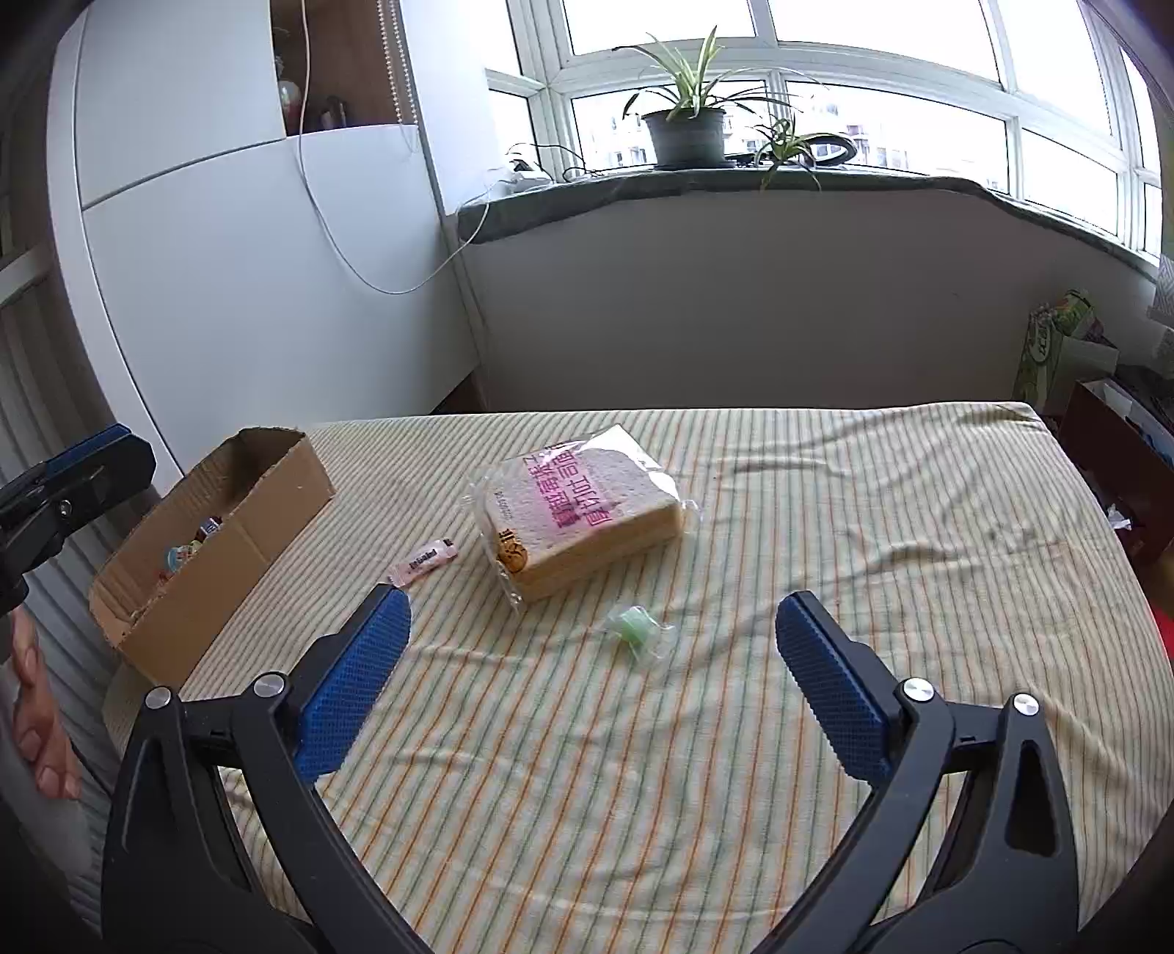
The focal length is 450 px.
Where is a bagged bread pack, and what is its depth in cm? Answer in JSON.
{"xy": [580, 514], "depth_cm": 24.3}
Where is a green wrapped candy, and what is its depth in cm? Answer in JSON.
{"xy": [633, 628], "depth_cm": 20.5}
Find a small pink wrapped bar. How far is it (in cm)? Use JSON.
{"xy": [426, 562], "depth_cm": 27.2}
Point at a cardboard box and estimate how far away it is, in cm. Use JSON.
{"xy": [243, 529], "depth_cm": 26.5}
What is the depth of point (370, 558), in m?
0.29
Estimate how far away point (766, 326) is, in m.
0.68
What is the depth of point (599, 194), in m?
0.63
